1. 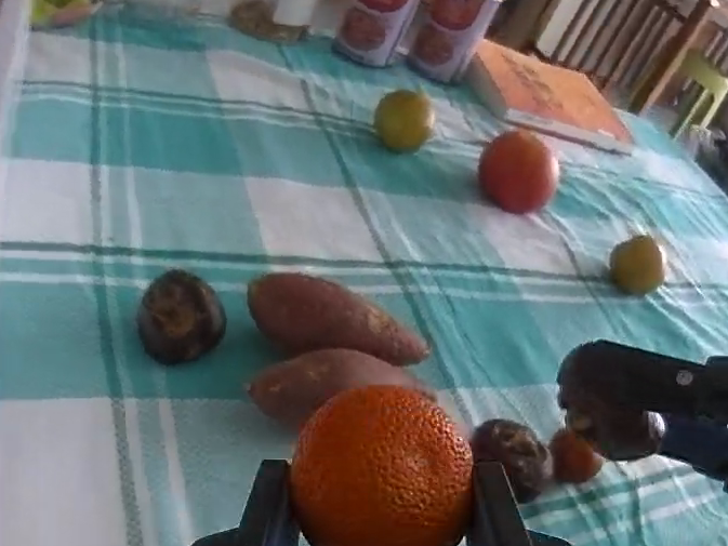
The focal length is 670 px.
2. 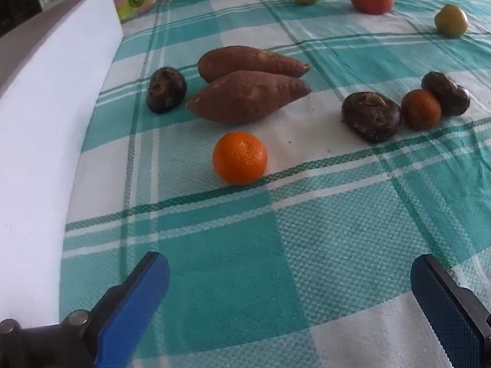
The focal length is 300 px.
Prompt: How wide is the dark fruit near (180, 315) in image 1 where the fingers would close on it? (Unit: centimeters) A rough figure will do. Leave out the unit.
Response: 4

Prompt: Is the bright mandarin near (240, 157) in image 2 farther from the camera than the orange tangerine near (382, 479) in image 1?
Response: yes

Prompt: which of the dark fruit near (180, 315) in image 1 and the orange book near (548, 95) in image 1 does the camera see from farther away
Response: orange book

